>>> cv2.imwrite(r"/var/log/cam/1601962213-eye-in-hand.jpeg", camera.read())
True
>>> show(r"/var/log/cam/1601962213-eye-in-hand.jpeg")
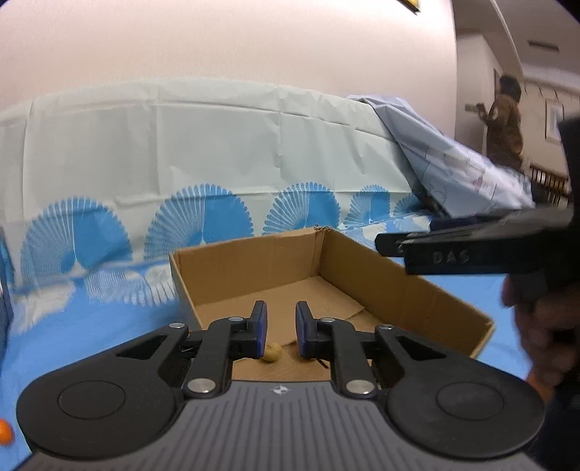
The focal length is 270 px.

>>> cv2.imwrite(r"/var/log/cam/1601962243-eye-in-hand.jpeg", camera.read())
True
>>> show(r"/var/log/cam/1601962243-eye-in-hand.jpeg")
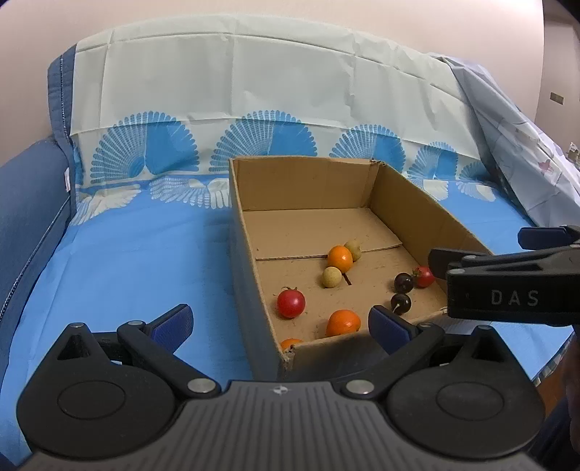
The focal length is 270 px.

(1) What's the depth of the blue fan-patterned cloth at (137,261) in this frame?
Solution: roughly 38.5 cm
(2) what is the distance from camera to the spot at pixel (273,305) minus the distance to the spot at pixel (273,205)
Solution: roughly -16.3 cm
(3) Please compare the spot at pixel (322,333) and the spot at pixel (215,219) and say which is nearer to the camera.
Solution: the spot at pixel (322,333)
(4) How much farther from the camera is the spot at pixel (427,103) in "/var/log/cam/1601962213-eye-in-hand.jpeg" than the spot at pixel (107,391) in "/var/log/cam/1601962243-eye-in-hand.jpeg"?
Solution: 126.7 cm
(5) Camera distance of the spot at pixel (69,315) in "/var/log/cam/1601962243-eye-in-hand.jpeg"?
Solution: roughly 27.8 cm
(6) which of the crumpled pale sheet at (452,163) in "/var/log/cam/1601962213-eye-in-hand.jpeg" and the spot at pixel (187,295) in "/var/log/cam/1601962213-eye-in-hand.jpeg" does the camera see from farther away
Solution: the crumpled pale sheet at (452,163) in "/var/log/cam/1601962213-eye-in-hand.jpeg"
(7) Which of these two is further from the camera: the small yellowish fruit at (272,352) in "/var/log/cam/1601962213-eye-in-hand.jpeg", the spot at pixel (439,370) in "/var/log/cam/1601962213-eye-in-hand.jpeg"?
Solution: the small yellowish fruit at (272,352) in "/var/log/cam/1601962213-eye-in-hand.jpeg"
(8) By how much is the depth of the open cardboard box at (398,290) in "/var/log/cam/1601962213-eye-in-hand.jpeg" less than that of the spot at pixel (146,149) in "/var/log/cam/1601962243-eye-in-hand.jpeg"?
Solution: 17.3 cm
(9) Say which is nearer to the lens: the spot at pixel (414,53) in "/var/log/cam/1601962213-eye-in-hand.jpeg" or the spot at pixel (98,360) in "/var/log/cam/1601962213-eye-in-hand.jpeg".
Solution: the spot at pixel (98,360) in "/var/log/cam/1601962213-eye-in-hand.jpeg"
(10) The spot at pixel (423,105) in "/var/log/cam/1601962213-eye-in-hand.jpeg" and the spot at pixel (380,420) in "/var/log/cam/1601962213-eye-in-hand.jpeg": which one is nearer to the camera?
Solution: the spot at pixel (380,420) in "/var/log/cam/1601962213-eye-in-hand.jpeg"
